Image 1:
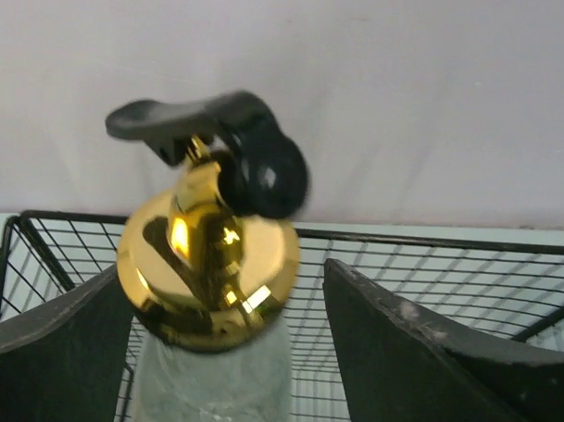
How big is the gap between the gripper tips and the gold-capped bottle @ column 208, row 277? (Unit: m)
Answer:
0.059 m
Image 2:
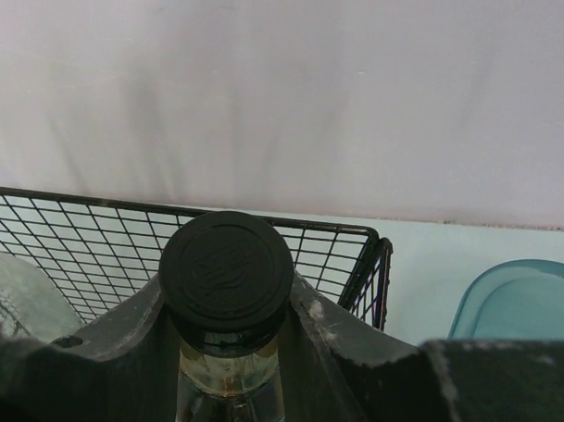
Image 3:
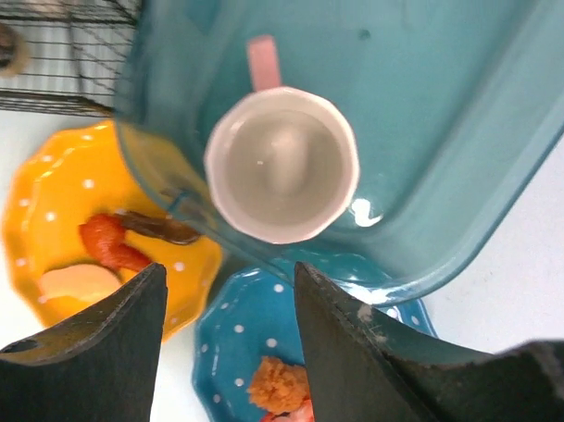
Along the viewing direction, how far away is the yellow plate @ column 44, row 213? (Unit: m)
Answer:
0.350 m
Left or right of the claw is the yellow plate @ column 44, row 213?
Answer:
left
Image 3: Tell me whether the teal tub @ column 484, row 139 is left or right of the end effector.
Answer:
right
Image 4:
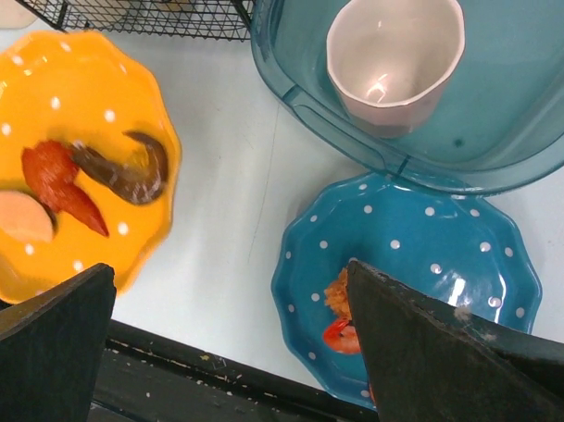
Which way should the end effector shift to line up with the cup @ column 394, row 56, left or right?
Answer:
right
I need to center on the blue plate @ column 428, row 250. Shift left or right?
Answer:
right
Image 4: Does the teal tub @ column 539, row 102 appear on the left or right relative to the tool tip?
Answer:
right
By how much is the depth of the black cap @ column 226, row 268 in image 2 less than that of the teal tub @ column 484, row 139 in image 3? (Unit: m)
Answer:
0.200 m
